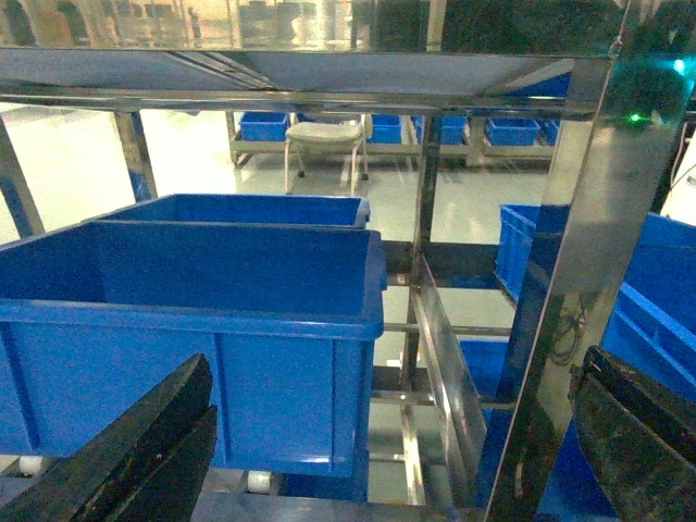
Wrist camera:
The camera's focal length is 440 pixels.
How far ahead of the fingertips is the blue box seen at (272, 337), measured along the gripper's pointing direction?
21.1 cm in the pointing direction.
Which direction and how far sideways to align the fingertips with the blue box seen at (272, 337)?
From here, 7.7 cm left.
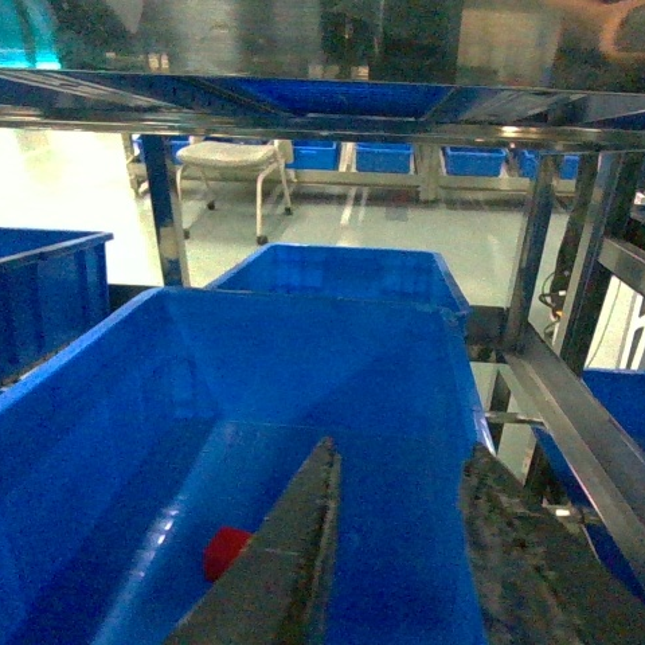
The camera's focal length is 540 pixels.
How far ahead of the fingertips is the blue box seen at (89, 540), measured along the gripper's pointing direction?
22.6 cm in the pointing direction.
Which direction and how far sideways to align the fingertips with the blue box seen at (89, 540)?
From here, 23.4 cm left.
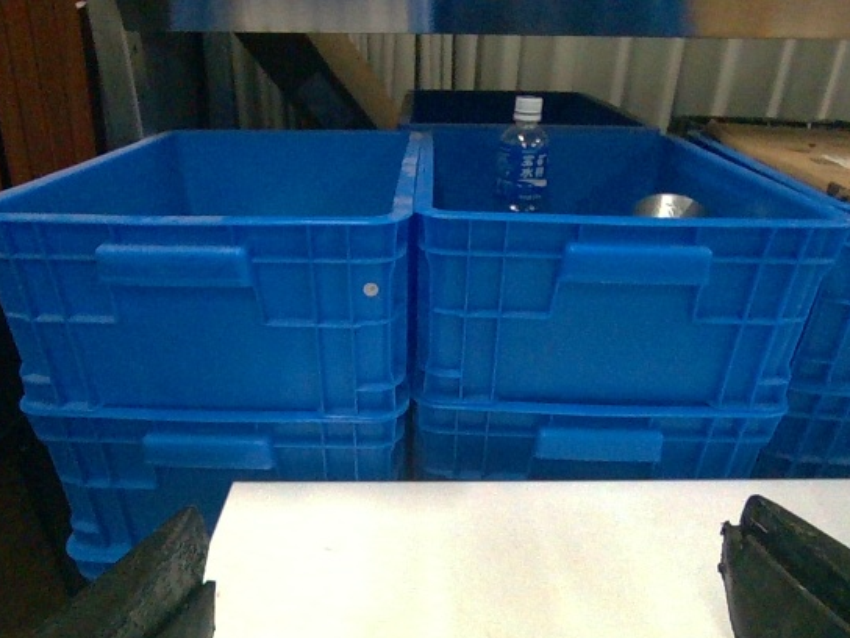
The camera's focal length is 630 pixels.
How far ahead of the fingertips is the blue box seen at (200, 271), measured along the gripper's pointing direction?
32.4 cm in the pointing direction.
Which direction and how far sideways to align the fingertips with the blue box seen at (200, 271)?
From here, 14.8 cm left.
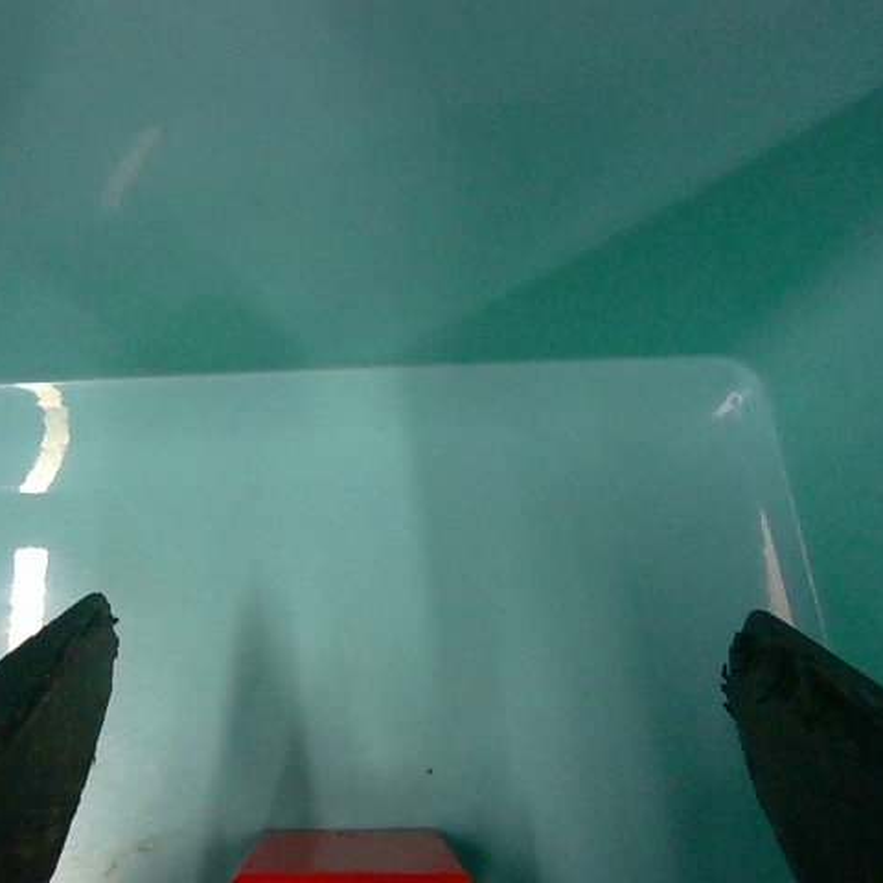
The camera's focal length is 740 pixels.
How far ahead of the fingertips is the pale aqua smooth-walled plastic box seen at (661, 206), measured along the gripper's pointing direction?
4.6 cm in the pointing direction.
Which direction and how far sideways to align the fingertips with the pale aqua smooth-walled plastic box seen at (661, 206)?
From here, 3.9 cm right.
